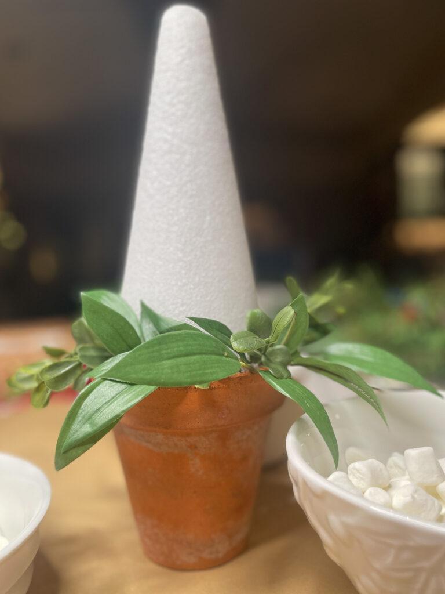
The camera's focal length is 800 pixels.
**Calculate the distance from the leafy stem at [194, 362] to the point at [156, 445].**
75 millimetres

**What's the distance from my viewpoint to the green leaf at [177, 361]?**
409 millimetres

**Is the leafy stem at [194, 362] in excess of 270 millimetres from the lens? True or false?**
true

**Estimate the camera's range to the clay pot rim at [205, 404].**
439 millimetres

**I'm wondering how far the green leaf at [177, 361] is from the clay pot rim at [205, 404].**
43 millimetres

